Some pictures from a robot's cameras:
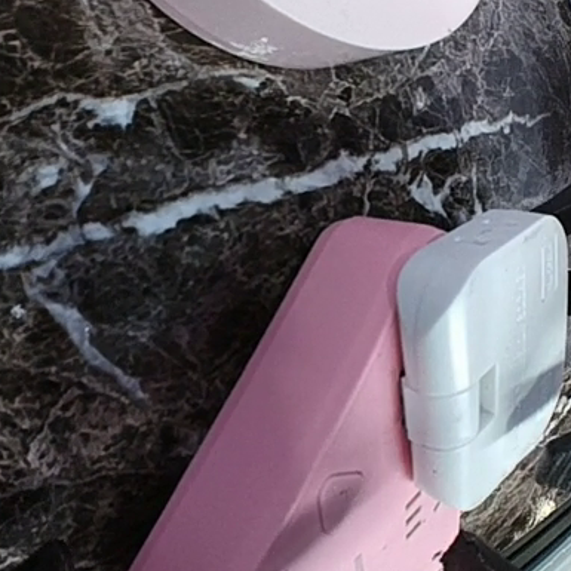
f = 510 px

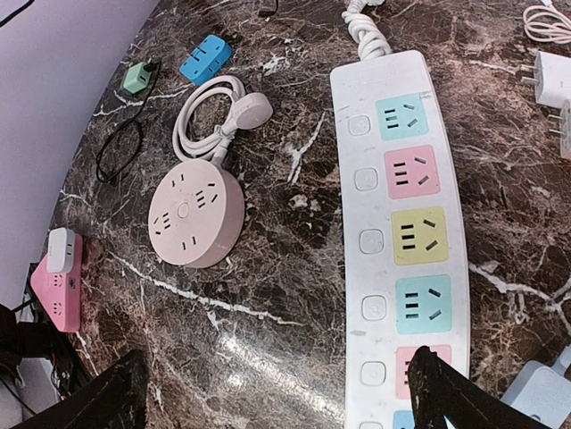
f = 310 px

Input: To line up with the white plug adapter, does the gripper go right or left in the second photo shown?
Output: left
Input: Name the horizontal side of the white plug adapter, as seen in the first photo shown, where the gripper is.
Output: left
